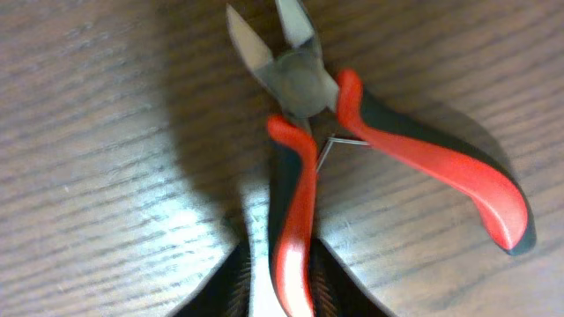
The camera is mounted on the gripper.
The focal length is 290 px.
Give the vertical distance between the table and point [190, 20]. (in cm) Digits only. 0.0
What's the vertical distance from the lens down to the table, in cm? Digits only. 7.5
